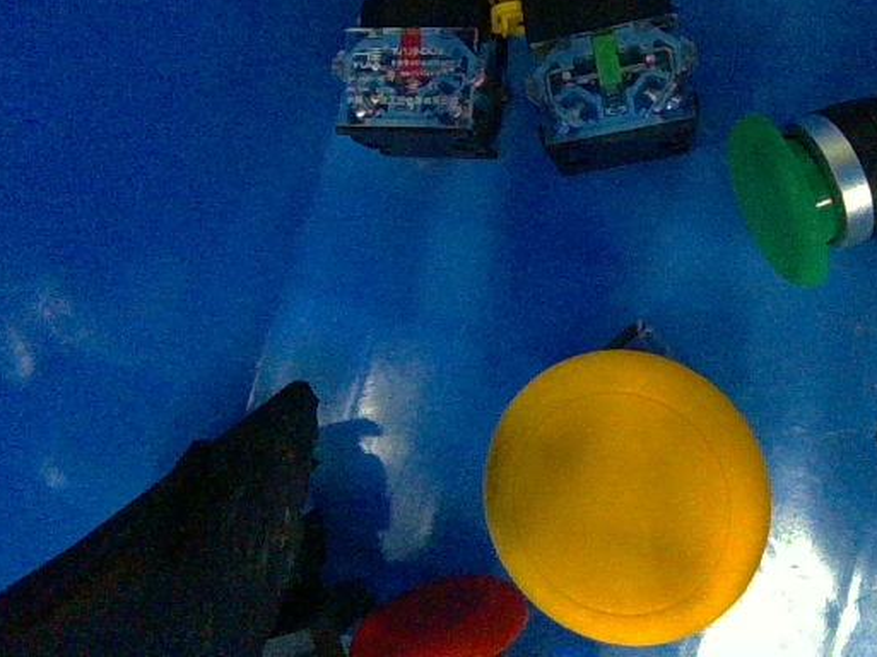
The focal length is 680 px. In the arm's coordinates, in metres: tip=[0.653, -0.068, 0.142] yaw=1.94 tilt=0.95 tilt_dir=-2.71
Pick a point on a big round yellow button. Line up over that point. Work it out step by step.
Big round yellow button: pixel (628, 502)
Going straight down, the gripper lands at: (587, 396)
Gap right in the image: about 0.005 m
Gap up in the image: about -0.016 m
Image right, in the arm's axes = (cos(yaw), sin(yaw)) = (cos(1.94), sin(1.94)) = (-0.361, 0.933)
Image up, in the arm's axes = (-sin(yaw), cos(yaw)) = (-0.933, -0.361)
Move = gap right * image right + gap up * image up = 0.005 * (-0.361, 0.933) + (-0.016) * (-0.933, -0.361) = (0.013, 0.010) m
Target = tip + move = (0.653, -0.068) + (0.013, 0.010) = (0.666, -0.058) m
Length of the move = sqrt(0.013^2 + 0.010^2) = 0.016 m
Lined up before moving (within 0.02 m)? 0.016 < 0.02, so yes
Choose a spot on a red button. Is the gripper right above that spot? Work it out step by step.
Red button: pixel (441, 620)
Going straight down, the gripper lands at: (587, 396)
Gap right in the image: about -0.030 m
Gap up in the image: about -0.034 m
Image right, in the arm's axes = (cos(yaw), sin(yaw)) = (cos(1.94), sin(1.94)) = (-0.361, 0.933)
Image up, in the arm's axes = (-sin(yaw), cos(yaw)) = (-0.933, -0.361)
Move = gap right * image right + gap up * image up = -0.030 * (-0.361, 0.933) + (-0.034) * (-0.933, -0.361) = (0.043, -0.016) m
Target = tip + move = (0.653, -0.068) + (0.043, -0.016) = (0.696, -0.084) m
Length of the move = sqrt(0.043^2 + (-0.016)^2) = 0.046 m
Lined up (within 0.02 m)? 0.046 >= 0.02, so no
